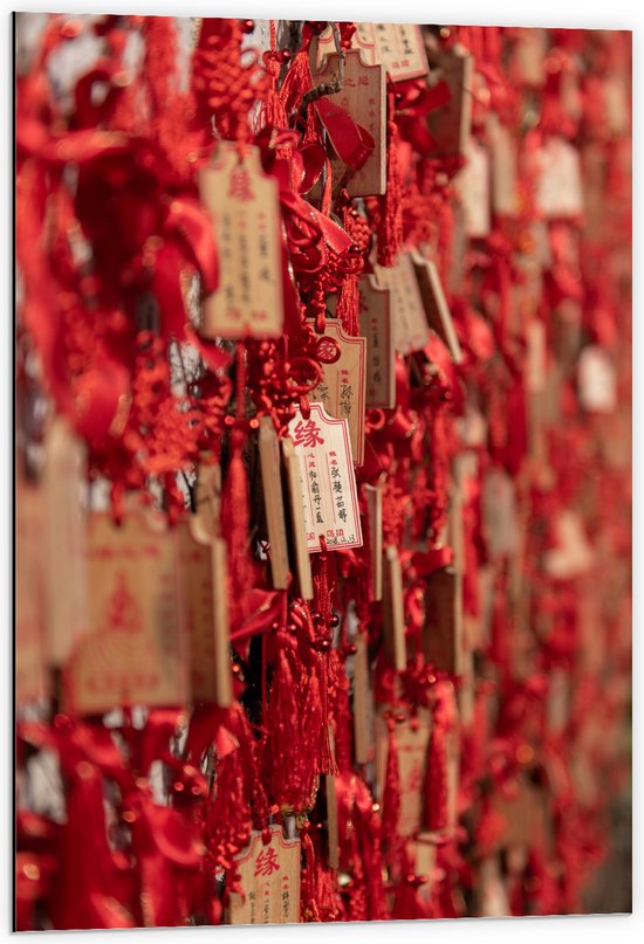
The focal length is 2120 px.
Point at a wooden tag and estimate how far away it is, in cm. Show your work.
Location: (63, 541)
Opposite edges: (61, 417), (63, 665)
Apparent span = sqrt((63 - 61)**2 + (665 - 417)**2) = 248 px
Actual span ~ 12.7 cm
Distance = focal length * actual span / apparent span = 2120 * 12.7 / 248 = 108.6 cm
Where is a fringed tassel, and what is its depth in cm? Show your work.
Location: (391, 197)
Opposite edges: (389, 264), (392, 94)
Apparent span = sqrt((392 - 389)**2 + (264 - 94)**2) = 170 px
Actual span ~ 10.1 cm
Distance = focal length * actual span / apparent span = 2120 * 10.1 / 170 = 126.0 cm
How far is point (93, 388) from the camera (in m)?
1.079
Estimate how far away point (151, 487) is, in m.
1.102
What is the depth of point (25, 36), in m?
1.136
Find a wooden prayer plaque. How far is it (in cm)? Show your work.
Location: (131, 620)
Opposite edges: (124, 704), (138, 515)
Apparent span = sqrt((138 - 124)**2 + (704 - 515)**2) = 190 px
Actual span ~ 9.7 cm
Distance = focal length * actual span / apparent span = 2120 * 9.7 / 190 = 108.2 cm
